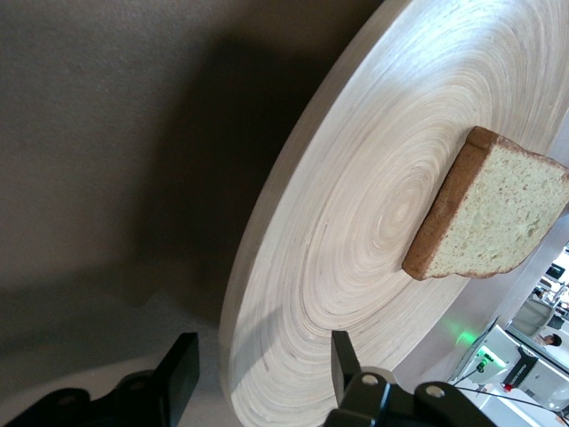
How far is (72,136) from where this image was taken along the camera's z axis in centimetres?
9.6

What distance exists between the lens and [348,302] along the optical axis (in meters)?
0.231

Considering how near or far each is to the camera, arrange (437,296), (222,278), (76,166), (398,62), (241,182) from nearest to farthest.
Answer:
(76,166)
(398,62)
(241,182)
(222,278)
(437,296)

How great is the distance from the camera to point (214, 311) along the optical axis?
0.575 feet

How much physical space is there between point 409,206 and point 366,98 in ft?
0.421

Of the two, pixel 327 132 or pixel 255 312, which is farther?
pixel 255 312

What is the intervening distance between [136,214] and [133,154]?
0.074 ft

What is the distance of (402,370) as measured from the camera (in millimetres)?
547

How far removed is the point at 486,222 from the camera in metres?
0.259

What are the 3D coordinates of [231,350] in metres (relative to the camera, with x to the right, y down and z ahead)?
(-0.019, 0.045, 0.117)

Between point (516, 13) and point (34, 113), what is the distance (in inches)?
8.01

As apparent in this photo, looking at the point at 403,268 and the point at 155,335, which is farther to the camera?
the point at 403,268

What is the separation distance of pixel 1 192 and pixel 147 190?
0.039 meters

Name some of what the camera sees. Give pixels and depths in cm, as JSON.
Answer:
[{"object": "bread", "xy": [493, 213], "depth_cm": 25.7}, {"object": "plate", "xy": [356, 222], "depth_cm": 19.4}]

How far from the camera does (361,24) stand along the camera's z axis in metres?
0.144

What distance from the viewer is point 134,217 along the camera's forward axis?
0.121 metres

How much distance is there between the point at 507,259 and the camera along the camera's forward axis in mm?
300

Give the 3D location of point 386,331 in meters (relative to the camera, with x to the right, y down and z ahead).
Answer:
(0.083, 0.096, 0.288)
